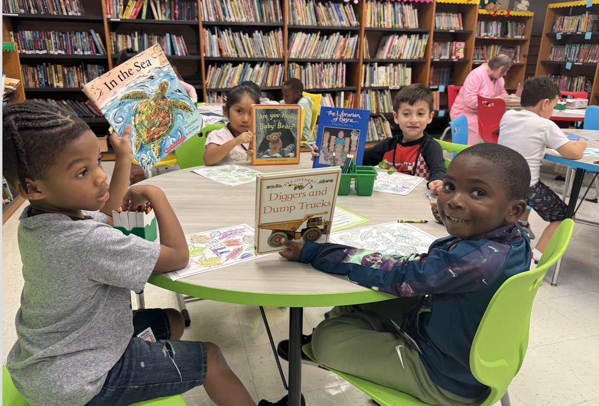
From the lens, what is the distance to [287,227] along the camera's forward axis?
3.56 feet

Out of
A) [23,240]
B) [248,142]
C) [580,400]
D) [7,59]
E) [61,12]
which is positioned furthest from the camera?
[61,12]

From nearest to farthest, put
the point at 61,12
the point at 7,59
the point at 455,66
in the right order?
the point at 7,59, the point at 61,12, the point at 455,66

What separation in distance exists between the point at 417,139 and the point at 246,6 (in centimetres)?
372

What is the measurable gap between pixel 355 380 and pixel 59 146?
3.00ft

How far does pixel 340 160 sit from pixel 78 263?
3.85 feet

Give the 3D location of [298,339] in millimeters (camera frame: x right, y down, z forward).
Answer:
(-3, 382, 1192)

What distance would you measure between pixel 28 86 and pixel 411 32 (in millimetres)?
4976

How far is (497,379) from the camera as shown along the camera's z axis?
1.03 metres

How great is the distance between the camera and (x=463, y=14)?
6.51 metres

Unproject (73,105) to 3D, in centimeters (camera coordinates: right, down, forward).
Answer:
(-269, -116, 510)

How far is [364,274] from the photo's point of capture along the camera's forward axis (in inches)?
41.1

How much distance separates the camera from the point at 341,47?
570cm

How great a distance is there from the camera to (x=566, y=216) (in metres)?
2.65

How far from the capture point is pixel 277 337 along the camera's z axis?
83.5 inches

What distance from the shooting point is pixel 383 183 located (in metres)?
1.84

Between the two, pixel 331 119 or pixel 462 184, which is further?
pixel 331 119

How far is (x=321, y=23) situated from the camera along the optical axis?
552cm

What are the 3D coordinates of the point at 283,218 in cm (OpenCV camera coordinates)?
(-4, 4, 106)

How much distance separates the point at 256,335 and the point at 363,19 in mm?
4754

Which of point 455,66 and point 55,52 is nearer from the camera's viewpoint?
point 55,52

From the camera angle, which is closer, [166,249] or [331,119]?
[166,249]

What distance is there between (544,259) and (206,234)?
3.07 ft
